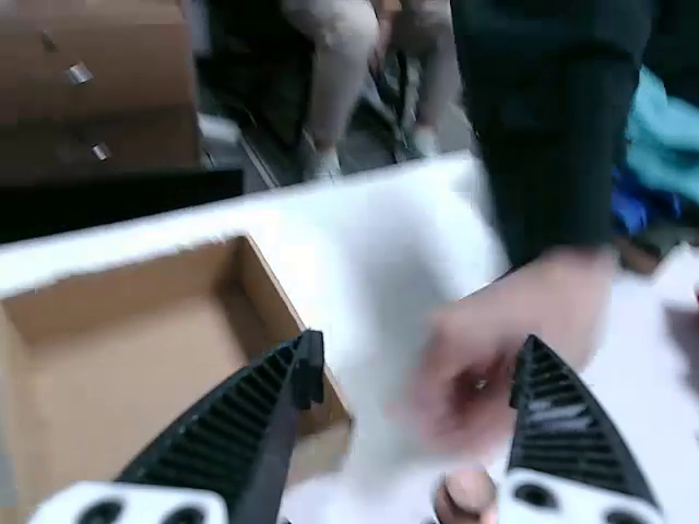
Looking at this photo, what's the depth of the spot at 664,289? Approximately 41.2 cm
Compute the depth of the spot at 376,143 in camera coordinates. Approximately 161.9 cm
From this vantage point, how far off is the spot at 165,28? Approximately 88.2 cm
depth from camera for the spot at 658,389 Approximately 34.5 cm
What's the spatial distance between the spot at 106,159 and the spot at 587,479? Approximately 109.9 cm
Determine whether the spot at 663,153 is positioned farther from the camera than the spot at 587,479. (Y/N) Y
